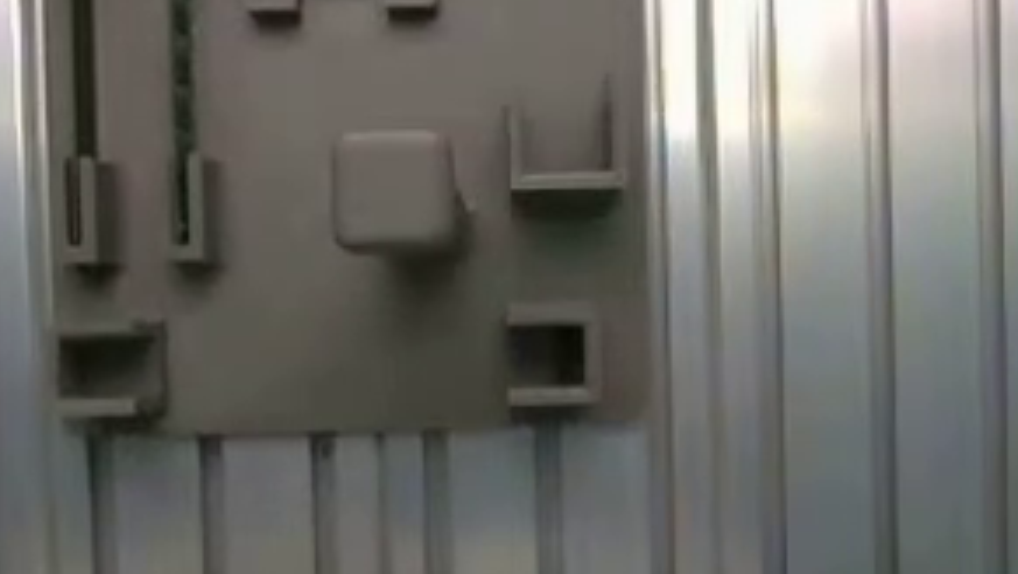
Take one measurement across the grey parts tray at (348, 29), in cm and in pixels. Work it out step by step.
True span ≈ 20.3 cm
Edges: (51, 124), (645, 109)
Apparent span = sqrt((645 - 51)^2 + (124 - 109)^2) = 594 px
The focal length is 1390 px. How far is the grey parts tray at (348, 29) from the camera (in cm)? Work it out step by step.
Distance from the camera = focal length * true span / apparent span = 1390 * 20.3 / 594 = 47.5 cm
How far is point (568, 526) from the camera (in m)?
0.49
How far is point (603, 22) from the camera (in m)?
0.48
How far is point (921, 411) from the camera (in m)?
0.49
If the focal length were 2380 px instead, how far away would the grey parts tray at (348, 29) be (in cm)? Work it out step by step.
Distance from the camera = focal length * true span / apparent span = 2380 * 20.3 / 594 = 81.3 cm
